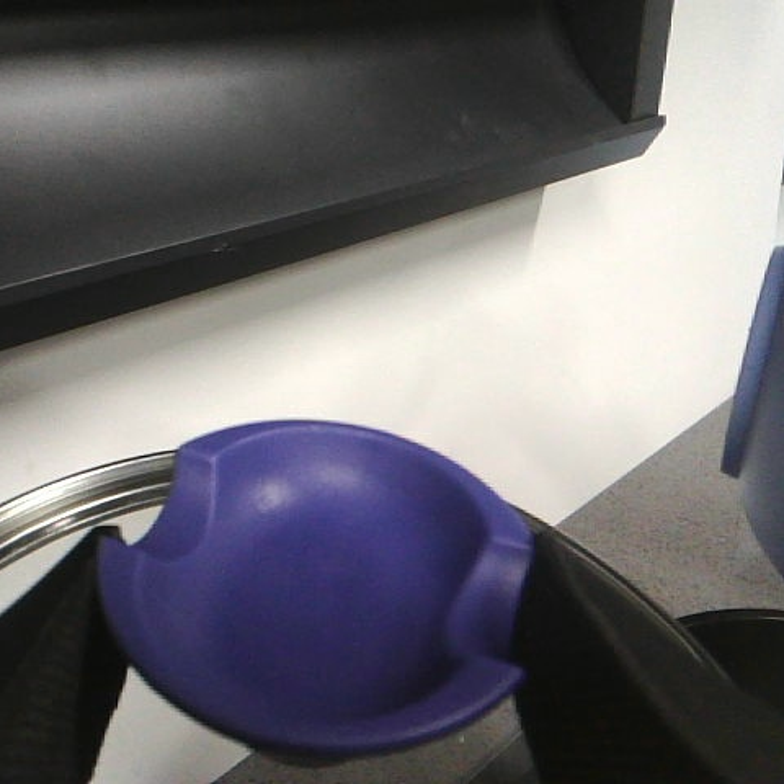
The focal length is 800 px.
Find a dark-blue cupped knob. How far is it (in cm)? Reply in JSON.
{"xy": [317, 595], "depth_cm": 11.0}
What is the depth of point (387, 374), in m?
0.469
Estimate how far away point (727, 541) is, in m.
0.614
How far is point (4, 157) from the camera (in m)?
0.262
